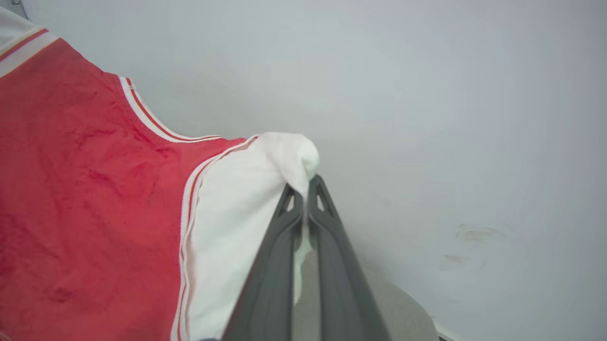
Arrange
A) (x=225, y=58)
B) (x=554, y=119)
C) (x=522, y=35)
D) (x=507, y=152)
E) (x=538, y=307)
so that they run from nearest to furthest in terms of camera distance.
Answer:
(x=522, y=35) → (x=554, y=119) → (x=507, y=152) → (x=225, y=58) → (x=538, y=307)

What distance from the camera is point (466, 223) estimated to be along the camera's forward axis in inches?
18.33

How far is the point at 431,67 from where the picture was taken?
13.37 inches

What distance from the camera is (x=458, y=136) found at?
37.9 centimetres

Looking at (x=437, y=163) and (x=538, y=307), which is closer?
(x=437, y=163)

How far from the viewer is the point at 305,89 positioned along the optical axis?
1.404ft

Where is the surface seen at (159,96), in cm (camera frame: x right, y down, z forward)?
(-35.8, -17.8, 56.9)

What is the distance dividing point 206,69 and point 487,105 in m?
0.51

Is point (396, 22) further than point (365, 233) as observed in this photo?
No

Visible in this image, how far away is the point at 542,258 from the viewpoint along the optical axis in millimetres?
448

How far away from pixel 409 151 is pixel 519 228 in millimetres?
270

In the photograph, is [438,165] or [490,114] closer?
[490,114]

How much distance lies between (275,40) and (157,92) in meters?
0.35

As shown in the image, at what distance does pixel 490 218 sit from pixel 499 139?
174 mm

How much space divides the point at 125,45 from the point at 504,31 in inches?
28.22

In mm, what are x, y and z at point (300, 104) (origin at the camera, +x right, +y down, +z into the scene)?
(-4, -124, 448)

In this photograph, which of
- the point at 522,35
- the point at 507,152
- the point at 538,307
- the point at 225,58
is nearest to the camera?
the point at 522,35

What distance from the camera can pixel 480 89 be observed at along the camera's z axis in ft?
1.09

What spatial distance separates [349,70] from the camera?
1.256 ft

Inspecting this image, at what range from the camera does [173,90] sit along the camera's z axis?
540 mm

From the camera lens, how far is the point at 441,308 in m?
0.65

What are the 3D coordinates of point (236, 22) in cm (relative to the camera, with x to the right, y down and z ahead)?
(-11.6, -25.8, 40.2)

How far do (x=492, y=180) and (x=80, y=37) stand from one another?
0.98 meters
